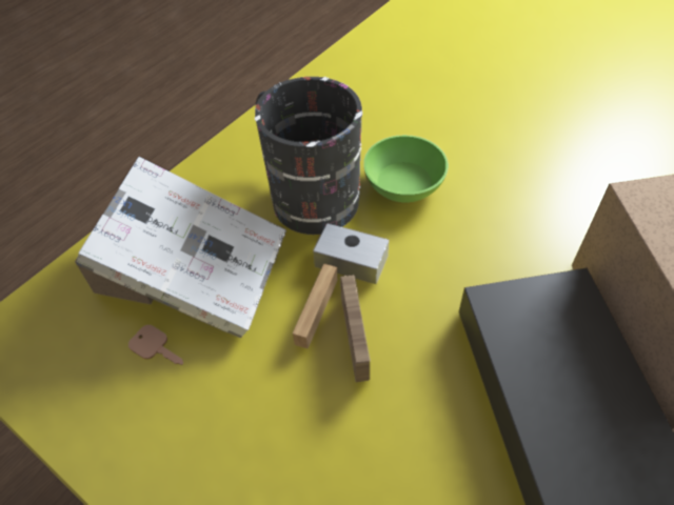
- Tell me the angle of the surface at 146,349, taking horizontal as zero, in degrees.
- 0 deg
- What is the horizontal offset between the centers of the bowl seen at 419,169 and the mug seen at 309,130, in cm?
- 9.6 centimetres
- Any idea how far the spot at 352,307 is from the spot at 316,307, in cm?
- 3.6 centimetres
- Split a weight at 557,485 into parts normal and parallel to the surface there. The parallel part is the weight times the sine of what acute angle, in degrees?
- 0 deg
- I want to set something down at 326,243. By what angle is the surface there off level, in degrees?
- 0 deg
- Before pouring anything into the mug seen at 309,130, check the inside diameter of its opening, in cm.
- 8.7 centimetres
